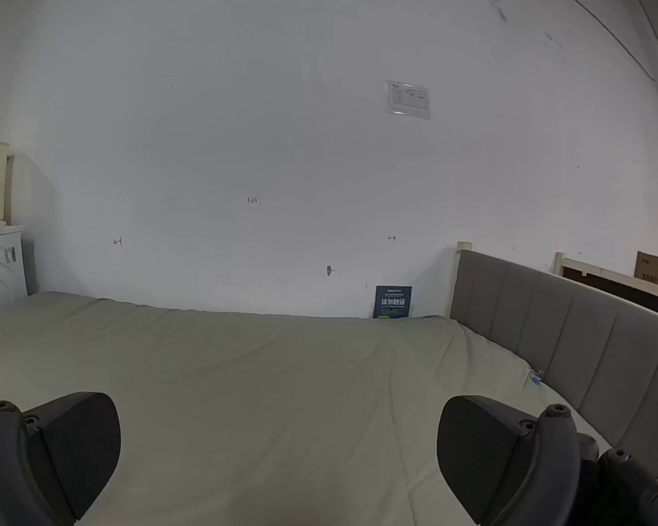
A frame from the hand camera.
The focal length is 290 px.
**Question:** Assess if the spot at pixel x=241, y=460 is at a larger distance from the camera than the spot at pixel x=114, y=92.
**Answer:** No.

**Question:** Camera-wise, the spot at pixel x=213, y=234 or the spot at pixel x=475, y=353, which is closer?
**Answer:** The spot at pixel x=475, y=353.

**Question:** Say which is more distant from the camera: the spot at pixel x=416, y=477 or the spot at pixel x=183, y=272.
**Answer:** The spot at pixel x=183, y=272.

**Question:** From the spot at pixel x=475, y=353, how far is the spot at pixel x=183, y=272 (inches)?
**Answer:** Approx. 46.8 inches.

